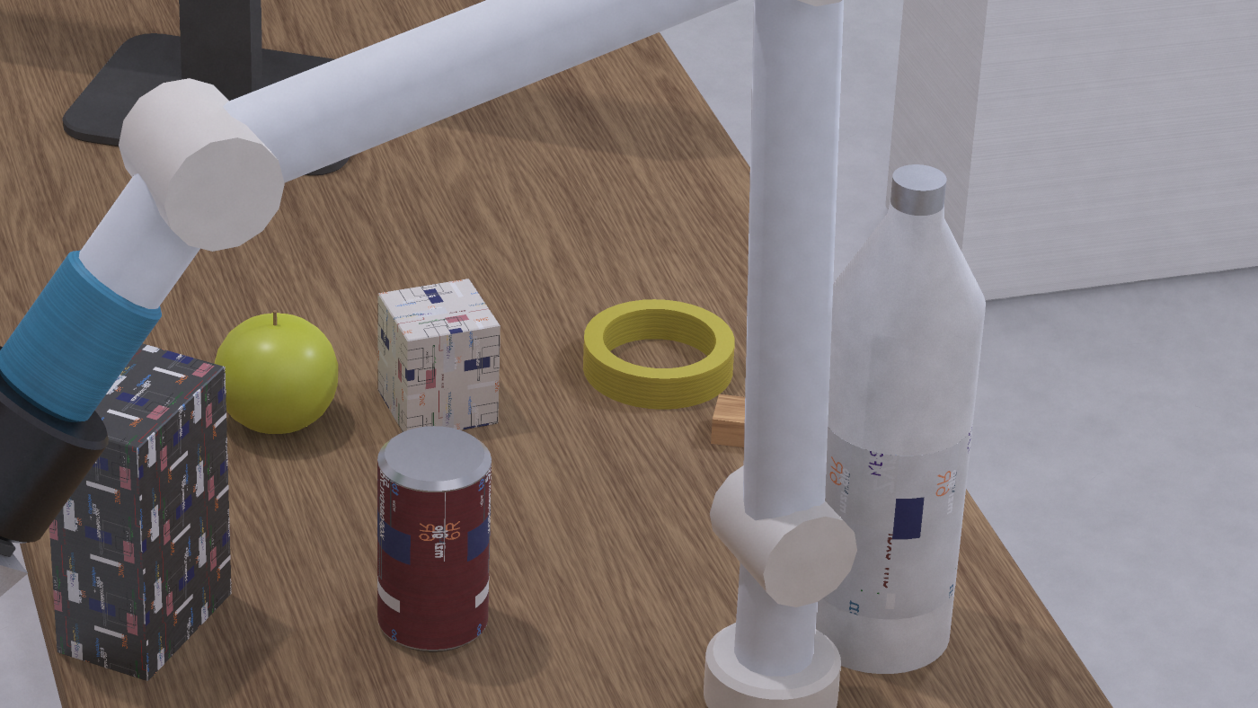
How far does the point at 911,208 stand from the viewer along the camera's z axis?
189.7cm

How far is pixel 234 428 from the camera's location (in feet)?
7.306

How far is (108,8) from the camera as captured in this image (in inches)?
107.68

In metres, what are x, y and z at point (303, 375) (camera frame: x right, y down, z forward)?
(-0.207, 0.013, 2.182)

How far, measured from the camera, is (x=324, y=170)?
251.4cm

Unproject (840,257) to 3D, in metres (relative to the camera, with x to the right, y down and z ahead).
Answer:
(0.245, -0.112, 3.977)

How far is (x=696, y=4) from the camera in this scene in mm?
1701

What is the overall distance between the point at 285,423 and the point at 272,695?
256 mm

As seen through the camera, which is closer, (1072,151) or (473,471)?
(473,471)

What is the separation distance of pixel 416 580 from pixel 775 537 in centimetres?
23.0

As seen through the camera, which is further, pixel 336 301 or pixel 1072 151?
pixel 1072 151

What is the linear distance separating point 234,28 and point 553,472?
517mm

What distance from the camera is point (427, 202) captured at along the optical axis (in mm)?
2489

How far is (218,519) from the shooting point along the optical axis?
202.9 centimetres

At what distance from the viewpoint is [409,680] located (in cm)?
200.7

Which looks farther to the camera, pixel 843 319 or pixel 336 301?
pixel 336 301

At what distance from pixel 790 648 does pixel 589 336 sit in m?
0.400
